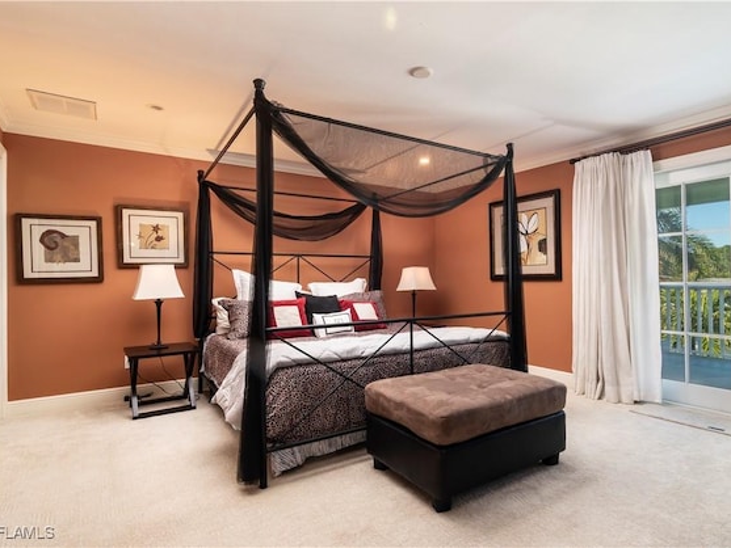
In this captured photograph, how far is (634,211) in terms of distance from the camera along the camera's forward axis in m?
3.47

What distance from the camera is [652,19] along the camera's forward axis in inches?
79.8

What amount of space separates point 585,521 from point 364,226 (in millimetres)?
3749

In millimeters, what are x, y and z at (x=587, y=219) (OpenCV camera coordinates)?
(2019, -495, 3758)

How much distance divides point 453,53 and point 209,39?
1.32 meters

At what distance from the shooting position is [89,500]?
2176 mm

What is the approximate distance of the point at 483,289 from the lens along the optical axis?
196 inches

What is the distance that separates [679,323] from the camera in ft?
11.2

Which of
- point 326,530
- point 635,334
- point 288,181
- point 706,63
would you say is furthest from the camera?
point 288,181

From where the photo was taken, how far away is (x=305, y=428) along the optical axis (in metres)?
2.43

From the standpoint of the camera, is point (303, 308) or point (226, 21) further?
point (303, 308)

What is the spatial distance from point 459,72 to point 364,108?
2.62 ft

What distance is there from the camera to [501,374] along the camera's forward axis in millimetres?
2598

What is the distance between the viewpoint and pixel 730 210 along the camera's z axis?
311 centimetres

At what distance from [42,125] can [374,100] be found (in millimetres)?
2736

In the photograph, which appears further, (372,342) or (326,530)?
(372,342)

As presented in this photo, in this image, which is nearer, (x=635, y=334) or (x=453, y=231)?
(x=635, y=334)

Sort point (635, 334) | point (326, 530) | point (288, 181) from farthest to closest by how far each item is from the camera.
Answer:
point (288, 181), point (635, 334), point (326, 530)

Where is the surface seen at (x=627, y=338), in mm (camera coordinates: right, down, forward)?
(2245, 554, 3516)

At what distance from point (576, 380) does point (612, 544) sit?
7.81 ft

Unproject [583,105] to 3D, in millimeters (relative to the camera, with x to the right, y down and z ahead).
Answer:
(1614, -1247, 3060)

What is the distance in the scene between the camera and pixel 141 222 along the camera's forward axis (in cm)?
399

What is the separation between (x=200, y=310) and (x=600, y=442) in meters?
3.38
